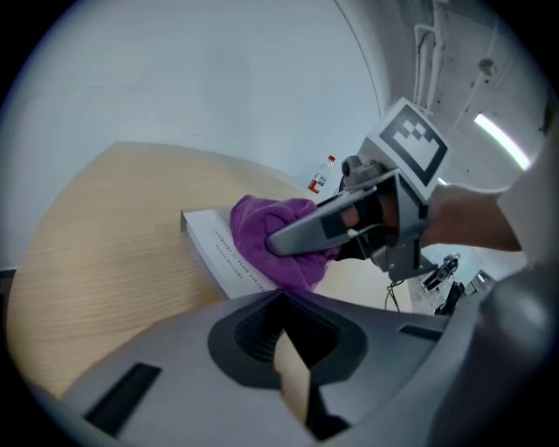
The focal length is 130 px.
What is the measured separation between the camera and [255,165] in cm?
75.1

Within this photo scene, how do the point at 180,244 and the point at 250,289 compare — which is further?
the point at 180,244

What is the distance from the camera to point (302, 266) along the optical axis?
0.401ft

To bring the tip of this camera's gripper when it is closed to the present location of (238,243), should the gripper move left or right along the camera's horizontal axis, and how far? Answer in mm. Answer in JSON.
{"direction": "left", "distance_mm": 49}

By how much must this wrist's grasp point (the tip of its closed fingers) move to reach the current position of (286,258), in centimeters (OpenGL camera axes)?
(-0.1, 2.0, -1.3)

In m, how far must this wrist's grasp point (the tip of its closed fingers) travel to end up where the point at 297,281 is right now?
0.011

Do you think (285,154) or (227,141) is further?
(285,154)

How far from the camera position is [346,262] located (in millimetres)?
299

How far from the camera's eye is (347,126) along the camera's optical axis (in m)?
1.110

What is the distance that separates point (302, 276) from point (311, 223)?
0.052m

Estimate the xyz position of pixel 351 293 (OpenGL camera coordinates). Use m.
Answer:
(0.136, -0.133, -0.214)

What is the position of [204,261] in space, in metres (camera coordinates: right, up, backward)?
(-0.088, -0.045, -0.141)

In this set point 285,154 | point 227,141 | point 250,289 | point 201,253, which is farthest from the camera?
point 285,154

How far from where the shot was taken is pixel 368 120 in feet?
4.130

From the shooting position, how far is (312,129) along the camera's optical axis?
0.902m

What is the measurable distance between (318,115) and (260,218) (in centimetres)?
114.3

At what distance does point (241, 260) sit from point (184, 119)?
2.300ft

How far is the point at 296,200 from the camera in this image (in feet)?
0.473

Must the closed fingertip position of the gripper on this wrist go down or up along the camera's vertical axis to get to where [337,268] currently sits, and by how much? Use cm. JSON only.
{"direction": "down", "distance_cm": 4.3}

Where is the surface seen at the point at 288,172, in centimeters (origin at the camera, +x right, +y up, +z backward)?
(7.6, 42.8, -105.8)

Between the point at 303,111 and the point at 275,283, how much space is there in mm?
1062

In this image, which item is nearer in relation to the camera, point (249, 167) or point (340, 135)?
point (249, 167)

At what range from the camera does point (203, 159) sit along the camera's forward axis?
459 mm

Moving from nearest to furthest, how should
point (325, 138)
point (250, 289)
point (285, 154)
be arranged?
point (250, 289)
point (285, 154)
point (325, 138)

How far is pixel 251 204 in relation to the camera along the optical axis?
0.509 feet

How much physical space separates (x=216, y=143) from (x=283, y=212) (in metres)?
0.703

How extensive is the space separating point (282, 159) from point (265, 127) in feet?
0.926
